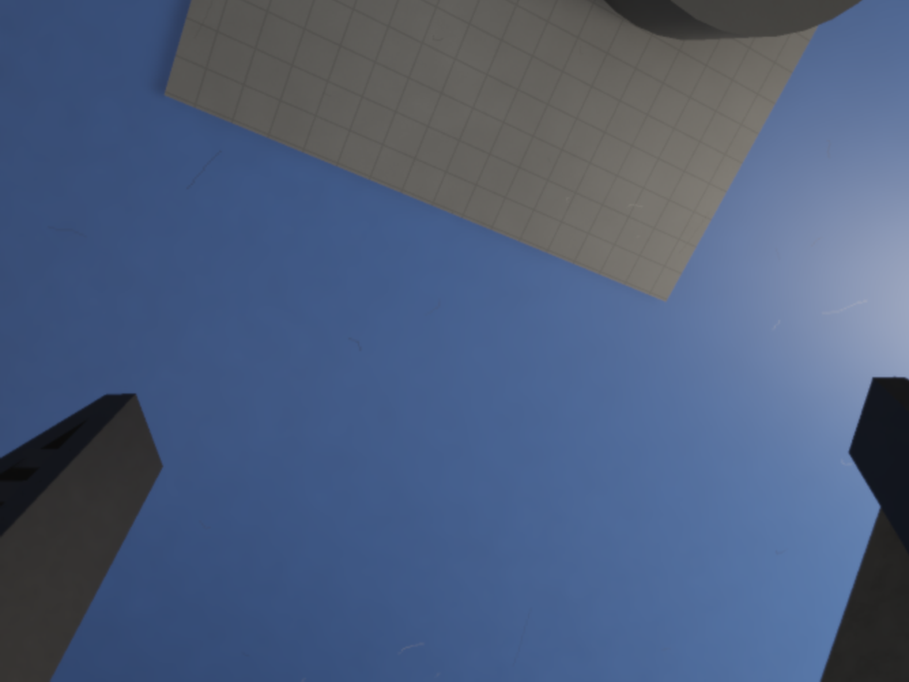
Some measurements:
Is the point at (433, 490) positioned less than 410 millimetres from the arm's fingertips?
Yes.

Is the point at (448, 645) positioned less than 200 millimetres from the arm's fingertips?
No.

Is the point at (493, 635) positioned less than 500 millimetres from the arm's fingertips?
Yes.

